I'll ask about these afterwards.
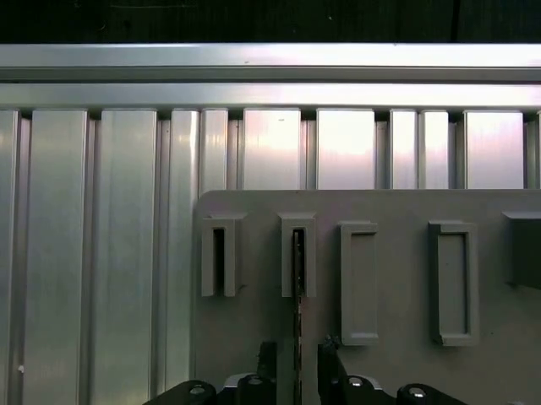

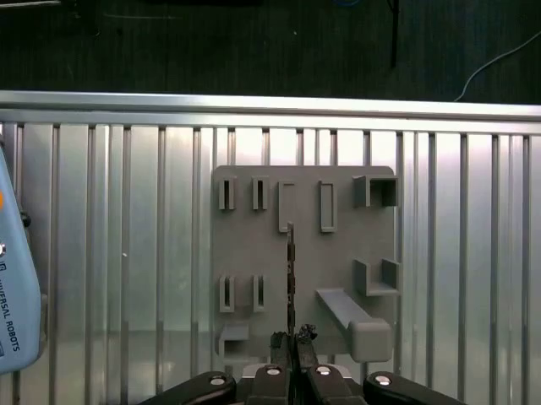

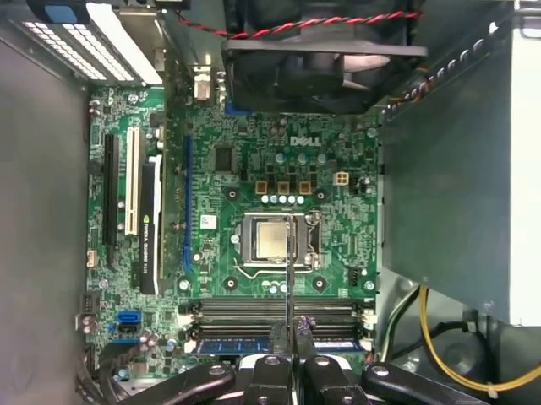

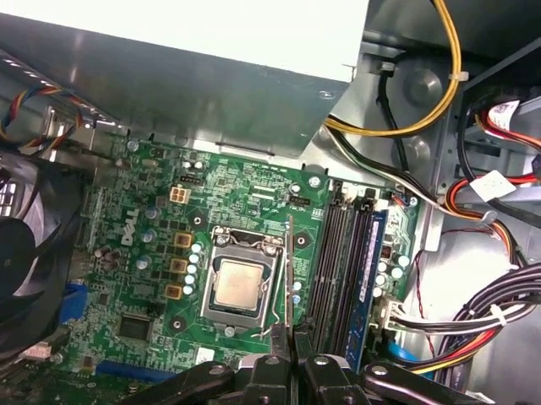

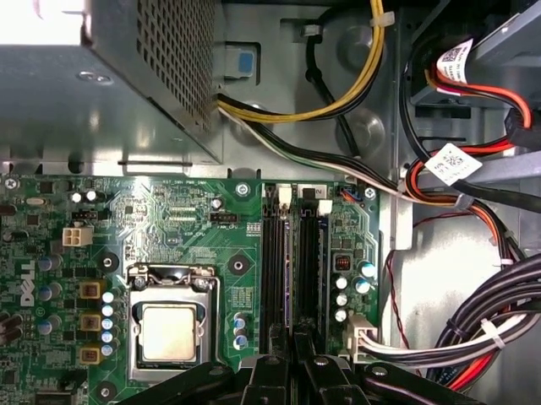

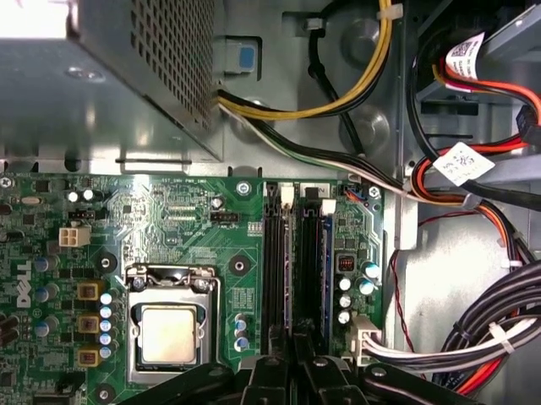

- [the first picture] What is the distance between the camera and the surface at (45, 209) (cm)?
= 18.2
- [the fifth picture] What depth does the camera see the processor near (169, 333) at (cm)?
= 18.6
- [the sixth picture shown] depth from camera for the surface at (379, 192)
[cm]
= 18.6
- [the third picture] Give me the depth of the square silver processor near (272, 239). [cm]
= 27.9
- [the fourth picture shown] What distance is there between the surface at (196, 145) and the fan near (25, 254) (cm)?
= 13.2
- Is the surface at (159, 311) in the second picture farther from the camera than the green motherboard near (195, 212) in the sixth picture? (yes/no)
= yes
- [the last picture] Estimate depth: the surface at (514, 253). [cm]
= 14.9
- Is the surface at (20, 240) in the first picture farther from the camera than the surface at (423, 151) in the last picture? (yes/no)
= yes
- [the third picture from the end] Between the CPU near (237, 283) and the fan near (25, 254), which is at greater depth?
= CPU
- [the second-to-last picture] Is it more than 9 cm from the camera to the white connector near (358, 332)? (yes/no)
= yes
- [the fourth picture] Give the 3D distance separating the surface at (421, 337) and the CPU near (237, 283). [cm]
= 14.1
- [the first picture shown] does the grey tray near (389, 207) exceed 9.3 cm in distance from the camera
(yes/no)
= yes
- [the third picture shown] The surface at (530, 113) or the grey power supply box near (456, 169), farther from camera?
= grey power supply box near (456, 169)
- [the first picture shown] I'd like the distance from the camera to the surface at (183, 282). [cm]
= 17.9
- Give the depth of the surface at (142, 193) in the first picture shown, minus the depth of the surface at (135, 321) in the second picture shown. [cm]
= -19.7
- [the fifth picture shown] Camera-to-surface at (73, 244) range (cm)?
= 18.0
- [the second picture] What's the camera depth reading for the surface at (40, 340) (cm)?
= 33.6
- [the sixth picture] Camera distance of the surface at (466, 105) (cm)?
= 19.2
